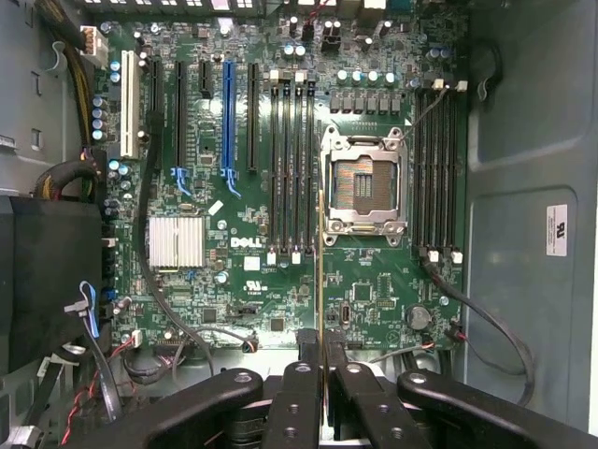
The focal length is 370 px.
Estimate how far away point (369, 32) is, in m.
0.32
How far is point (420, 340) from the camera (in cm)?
32.7
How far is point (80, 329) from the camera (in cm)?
26.6
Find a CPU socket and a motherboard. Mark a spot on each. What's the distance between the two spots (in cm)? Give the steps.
CPU socket: at (364, 167), depth ≈ 31.8 cm
Motherboard: at (312, 133), depth ≈ 31.7 cm
Difference across the image ≈ 5.4 cm
Depth difference = 31.8 - 31.7 = 0.1 cm
Distance = sqrt(difference across the image^2 + depth difference^2) = sqrt(5.4^2 + 0.1^2) = 5.4 cm
